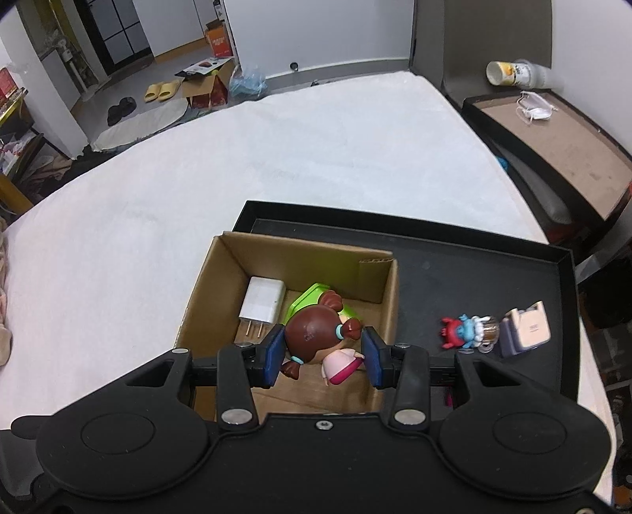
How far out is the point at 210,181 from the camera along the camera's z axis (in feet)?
1.382

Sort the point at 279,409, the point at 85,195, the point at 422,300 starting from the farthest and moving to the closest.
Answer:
the point at 85,195
the point at 422,300
the point at 279,409

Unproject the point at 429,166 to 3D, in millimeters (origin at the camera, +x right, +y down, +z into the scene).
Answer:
(153, -139, 392)

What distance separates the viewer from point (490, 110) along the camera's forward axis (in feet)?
1.620

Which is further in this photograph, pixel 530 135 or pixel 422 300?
pixel 530 135

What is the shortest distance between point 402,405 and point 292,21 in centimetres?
153.4

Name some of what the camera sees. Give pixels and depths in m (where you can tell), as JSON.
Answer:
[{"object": "green block", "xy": [306, 300]}, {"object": "open cardboard box", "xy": [379, 316]}, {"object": "black tray", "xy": [494, 284], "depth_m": 0.297}, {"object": "dark side table", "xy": [553, 130], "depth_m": 0.468}, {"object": "white charger plug", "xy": [263, 303], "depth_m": 0.285}]

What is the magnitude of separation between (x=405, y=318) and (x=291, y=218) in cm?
17.9

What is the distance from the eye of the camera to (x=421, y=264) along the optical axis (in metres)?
0.319

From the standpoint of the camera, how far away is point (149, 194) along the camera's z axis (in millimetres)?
427

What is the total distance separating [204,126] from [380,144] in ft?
1.107

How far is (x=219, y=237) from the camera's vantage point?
0.246 m

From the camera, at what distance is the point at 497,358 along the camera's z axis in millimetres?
263

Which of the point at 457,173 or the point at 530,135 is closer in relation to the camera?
the point at 457,173

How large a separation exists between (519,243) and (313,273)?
24.1 centimetres

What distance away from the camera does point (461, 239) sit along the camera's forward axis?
0.314m

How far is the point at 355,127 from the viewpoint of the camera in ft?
1.461

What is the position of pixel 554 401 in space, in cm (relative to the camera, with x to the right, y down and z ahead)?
(5.7, 3.4, 5.0)
